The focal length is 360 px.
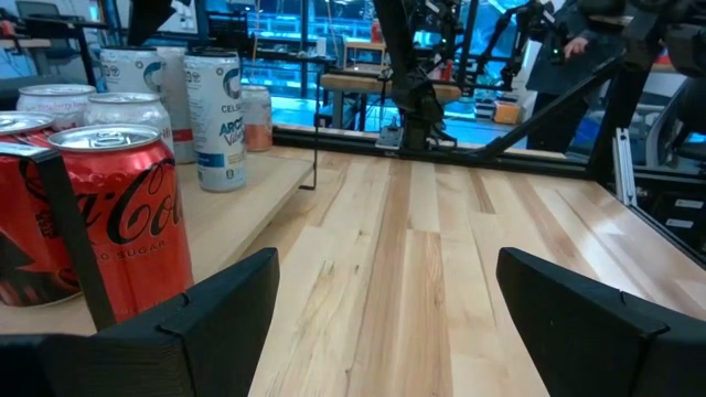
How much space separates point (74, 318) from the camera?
0.749ft

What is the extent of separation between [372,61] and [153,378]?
9.278 ft

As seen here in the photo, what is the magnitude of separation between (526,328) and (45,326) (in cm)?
27.5

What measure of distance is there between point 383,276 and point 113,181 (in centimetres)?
26.8

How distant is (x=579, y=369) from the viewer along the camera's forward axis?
0.242 ft

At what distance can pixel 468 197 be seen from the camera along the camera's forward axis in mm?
597

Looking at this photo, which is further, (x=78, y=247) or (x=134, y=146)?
(x=134, y=146)

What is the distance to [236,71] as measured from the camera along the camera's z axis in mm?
395

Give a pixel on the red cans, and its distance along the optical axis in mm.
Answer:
[110,210], 191 mm

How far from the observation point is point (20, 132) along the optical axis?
0.210 meters

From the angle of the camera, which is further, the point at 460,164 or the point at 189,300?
the point at 460,164

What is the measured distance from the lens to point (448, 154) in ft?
2.475

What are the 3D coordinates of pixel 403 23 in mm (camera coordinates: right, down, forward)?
(83, -317, 630)

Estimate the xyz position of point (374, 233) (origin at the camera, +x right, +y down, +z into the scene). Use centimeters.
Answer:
(2.4, 4.0, 46.6)

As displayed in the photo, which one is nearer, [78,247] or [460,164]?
[78,247]

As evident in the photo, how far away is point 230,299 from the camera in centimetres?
7.5

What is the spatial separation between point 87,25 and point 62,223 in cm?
474.4

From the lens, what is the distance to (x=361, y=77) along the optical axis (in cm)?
221.6
